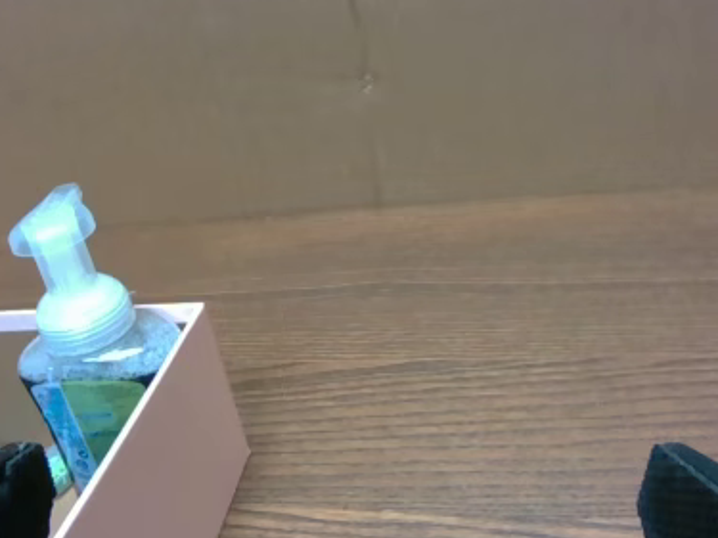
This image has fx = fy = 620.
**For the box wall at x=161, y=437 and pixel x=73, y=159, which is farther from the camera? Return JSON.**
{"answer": "pixel x=73, y=159"}

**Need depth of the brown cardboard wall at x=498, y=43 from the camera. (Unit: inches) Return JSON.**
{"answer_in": 21.2}

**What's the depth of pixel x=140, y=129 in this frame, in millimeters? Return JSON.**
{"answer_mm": 631}

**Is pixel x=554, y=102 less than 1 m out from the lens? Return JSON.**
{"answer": true}

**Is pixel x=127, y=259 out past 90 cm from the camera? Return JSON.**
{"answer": false}

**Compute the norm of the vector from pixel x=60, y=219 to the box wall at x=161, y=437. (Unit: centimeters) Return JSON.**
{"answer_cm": 10.4}

